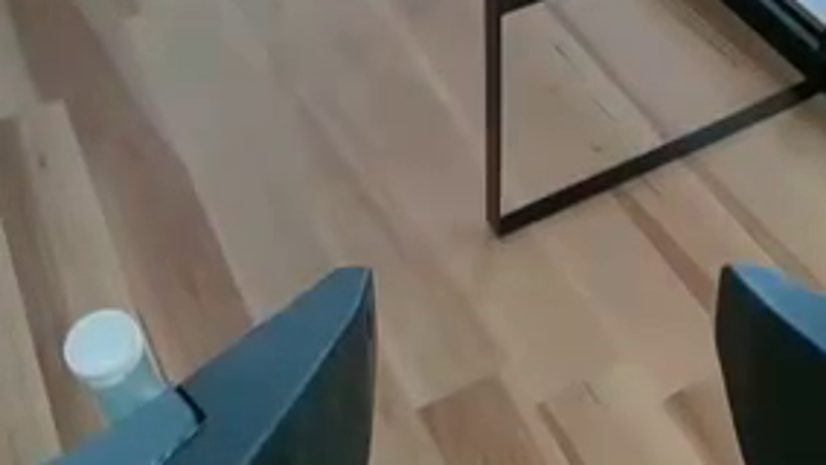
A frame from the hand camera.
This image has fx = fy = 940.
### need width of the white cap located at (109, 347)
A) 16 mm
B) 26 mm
B) 26 mm

